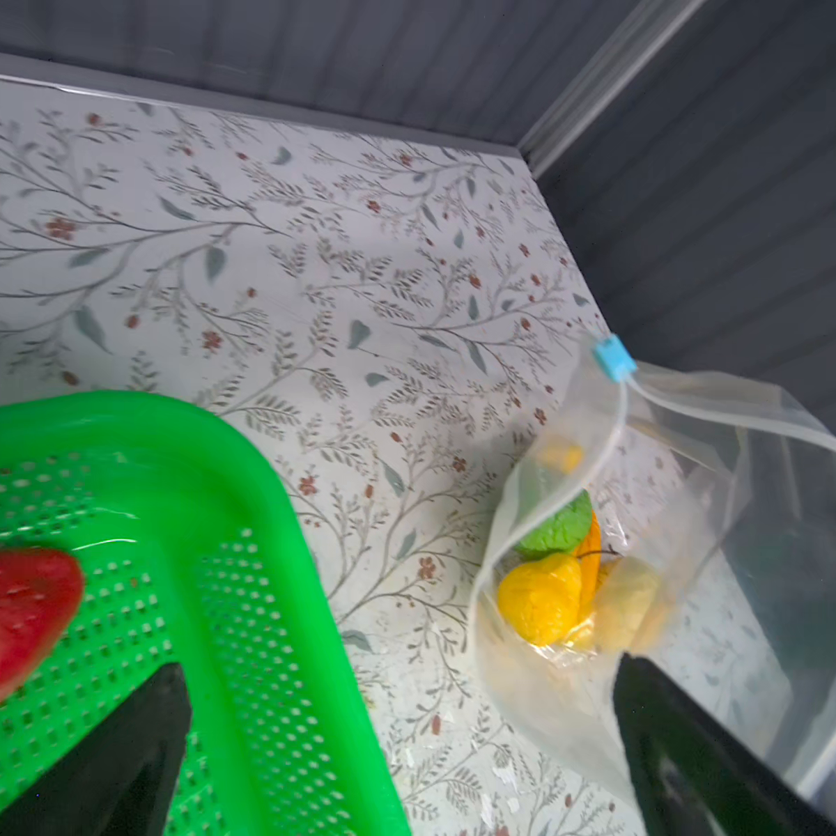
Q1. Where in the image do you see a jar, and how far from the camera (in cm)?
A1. I don't see any jar in this image.

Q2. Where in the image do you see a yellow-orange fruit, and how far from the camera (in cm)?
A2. (536, 598), 31.7 centimeters

